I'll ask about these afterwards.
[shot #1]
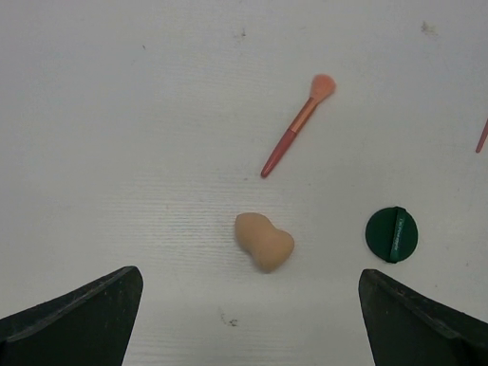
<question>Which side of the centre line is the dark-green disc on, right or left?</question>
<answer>right</answer>
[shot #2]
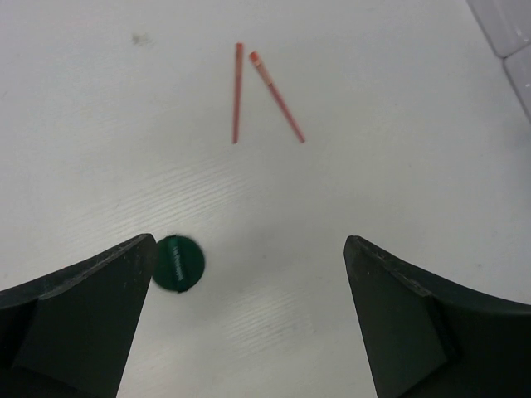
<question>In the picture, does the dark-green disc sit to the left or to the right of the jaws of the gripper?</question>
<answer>left</answer>
